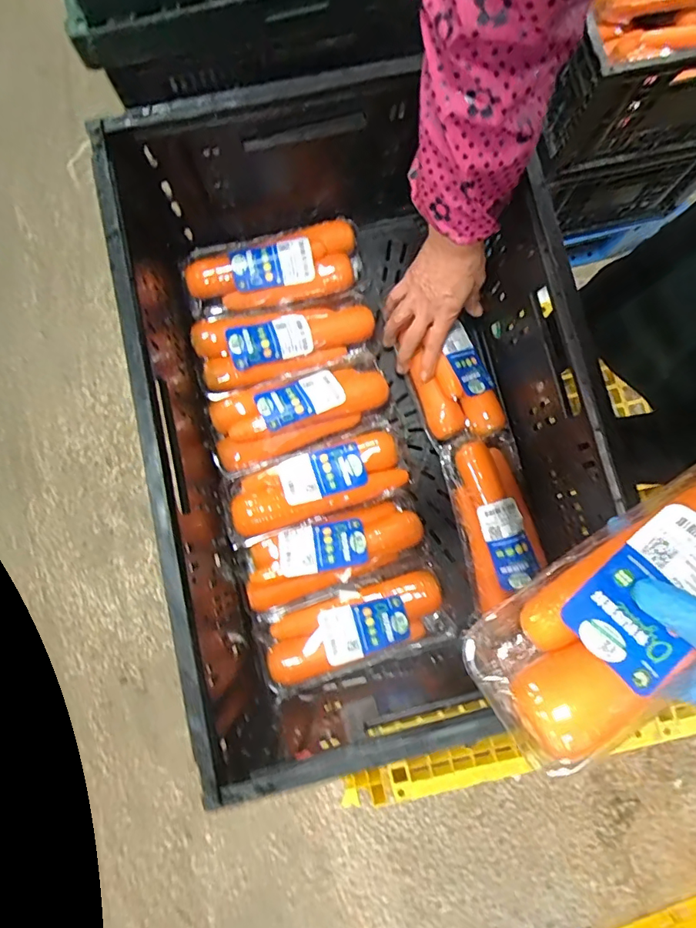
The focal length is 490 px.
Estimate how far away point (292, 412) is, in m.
0.58
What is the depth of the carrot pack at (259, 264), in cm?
63.3
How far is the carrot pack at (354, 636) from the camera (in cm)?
58.2
